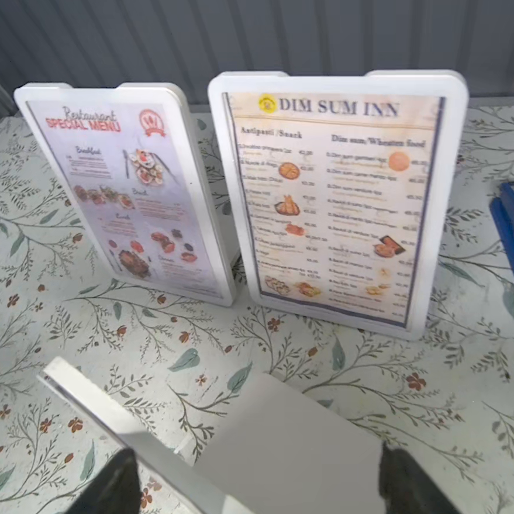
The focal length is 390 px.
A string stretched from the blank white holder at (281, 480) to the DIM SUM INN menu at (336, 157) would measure 25 cm.
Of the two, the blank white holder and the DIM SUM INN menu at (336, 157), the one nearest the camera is the DIM SUM INN menu.
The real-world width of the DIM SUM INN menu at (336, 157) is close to 14 cm.
